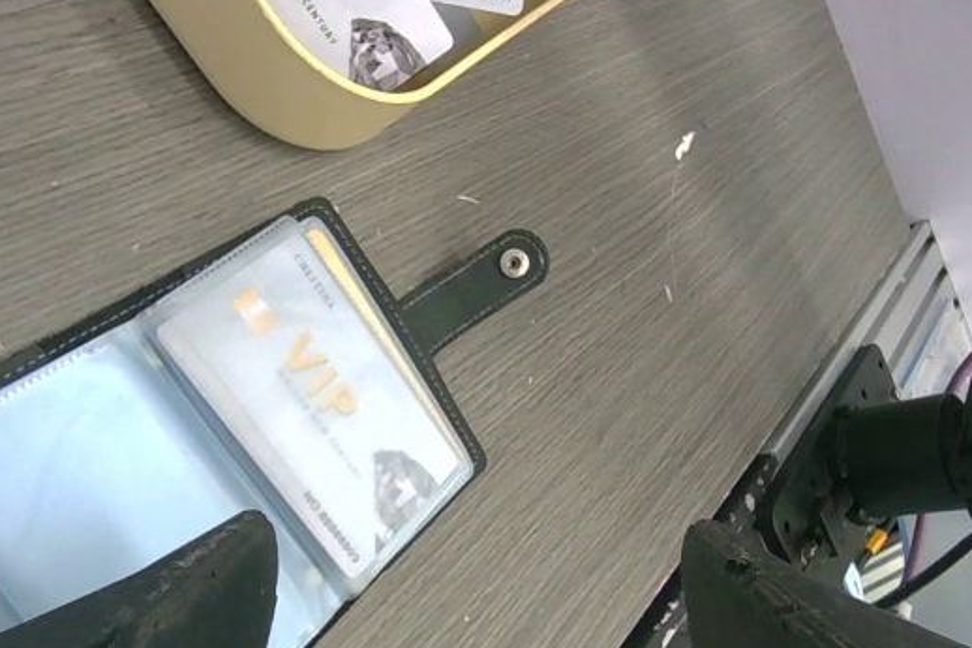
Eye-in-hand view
How far in front of the tool tip does the thin white credit card at (x=282, y=346) sit along the tool axis, ignoring sideways offset? [centimetres]

7.9 centimeters

Are the gripper fingertips closer than 25 centimeters to the beige tray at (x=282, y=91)?

yes

does the gripper need to shift left to line up with the thin white credit card at (x=282, y=346)

yes

